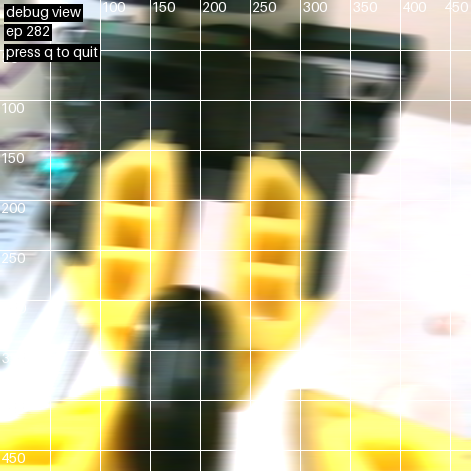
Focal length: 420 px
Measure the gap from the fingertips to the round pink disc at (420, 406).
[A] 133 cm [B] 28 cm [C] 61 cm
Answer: B
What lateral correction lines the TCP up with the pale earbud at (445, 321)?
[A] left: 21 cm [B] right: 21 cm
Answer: B
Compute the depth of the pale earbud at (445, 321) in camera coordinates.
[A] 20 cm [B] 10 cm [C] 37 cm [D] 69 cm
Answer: C
